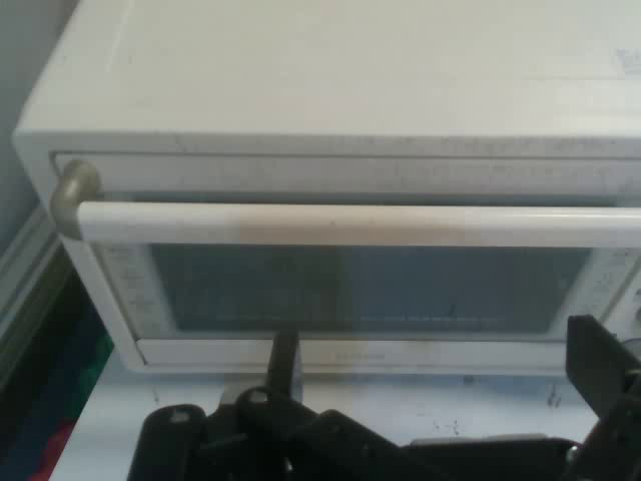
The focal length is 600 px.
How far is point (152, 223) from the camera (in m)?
0.337
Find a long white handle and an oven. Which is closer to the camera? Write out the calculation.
Long white handle: at (352, 225), depth: about 33.7 cm
Oven: at (341, 80), depth: about 38.7 cm
Compare the depths: 33.7 < 38.7
Closer: long white handle
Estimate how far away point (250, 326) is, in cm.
50.8
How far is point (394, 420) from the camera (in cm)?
57.4
